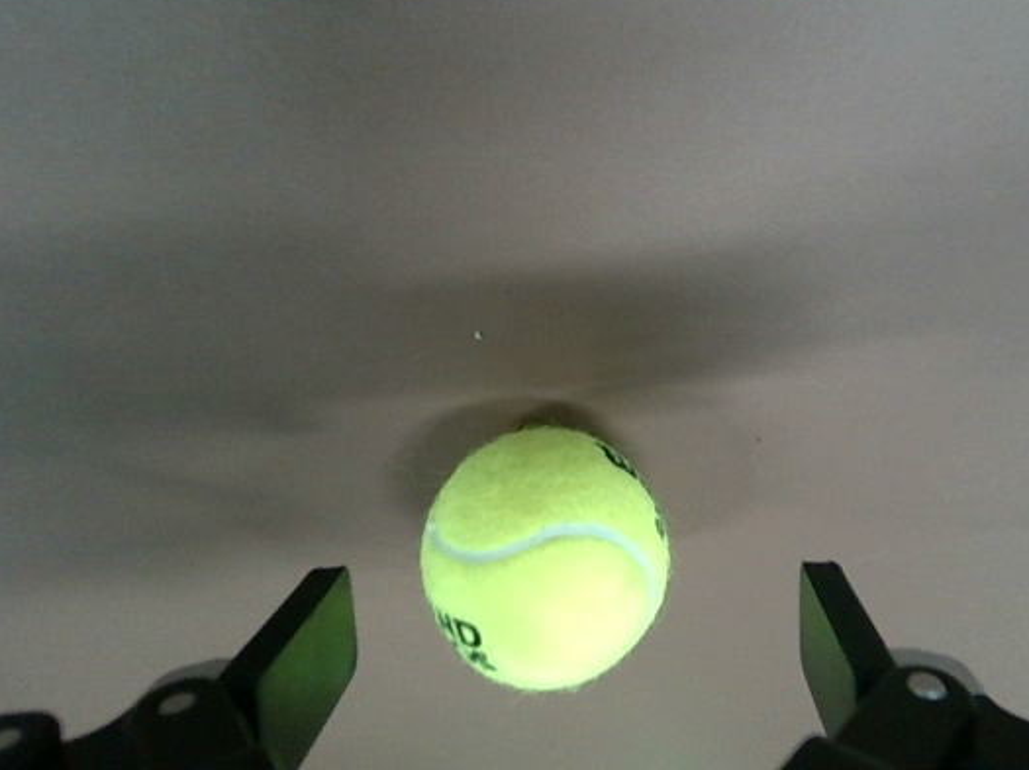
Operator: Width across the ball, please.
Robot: Roughly 6.2cm.
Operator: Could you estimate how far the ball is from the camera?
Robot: Roughly 18.0cm.
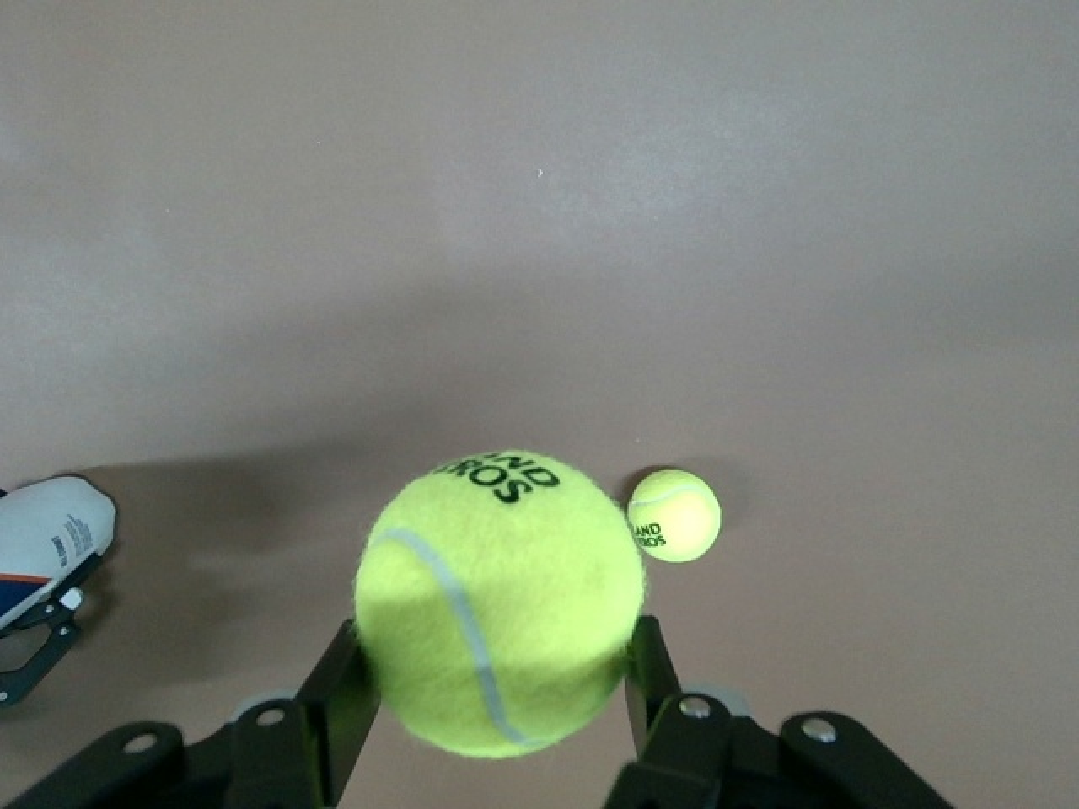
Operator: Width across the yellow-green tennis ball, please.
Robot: Roughly 6.1cm.
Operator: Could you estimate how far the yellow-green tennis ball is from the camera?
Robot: Roughly 12.6cm.
